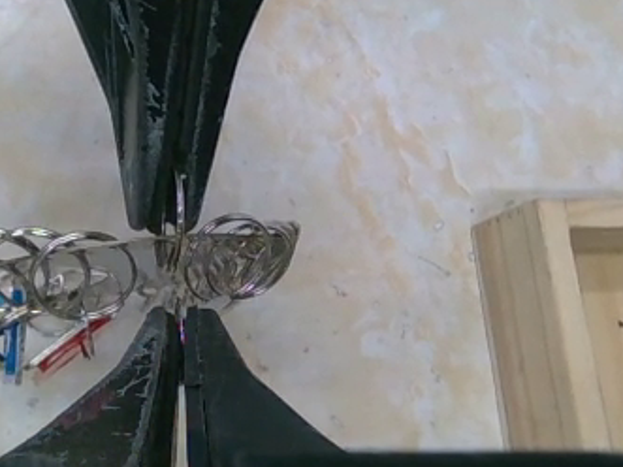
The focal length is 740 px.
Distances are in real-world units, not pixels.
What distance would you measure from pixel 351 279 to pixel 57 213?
0.465 feet

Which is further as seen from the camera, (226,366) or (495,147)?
(495,147)

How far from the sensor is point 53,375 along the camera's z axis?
0.295m

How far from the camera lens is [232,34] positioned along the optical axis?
0.131m

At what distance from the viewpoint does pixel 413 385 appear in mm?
361

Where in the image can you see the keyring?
[98, 266]

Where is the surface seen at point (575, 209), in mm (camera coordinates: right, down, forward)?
(120, -11, 359)

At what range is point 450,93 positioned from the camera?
41.5cm

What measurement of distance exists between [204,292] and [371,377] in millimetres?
205

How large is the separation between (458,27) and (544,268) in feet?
0.514

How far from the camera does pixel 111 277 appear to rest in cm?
15.5

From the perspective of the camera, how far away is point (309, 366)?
0.342 metres

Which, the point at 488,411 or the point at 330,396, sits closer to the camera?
the point at 330,396

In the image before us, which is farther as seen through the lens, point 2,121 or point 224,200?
point 224,200

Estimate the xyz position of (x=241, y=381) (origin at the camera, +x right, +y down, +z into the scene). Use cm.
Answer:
(-1.0, 2.1, 10.3)

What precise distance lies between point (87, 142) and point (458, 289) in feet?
0.645

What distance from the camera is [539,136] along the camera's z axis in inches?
16.99

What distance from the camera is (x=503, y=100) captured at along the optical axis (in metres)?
0.428
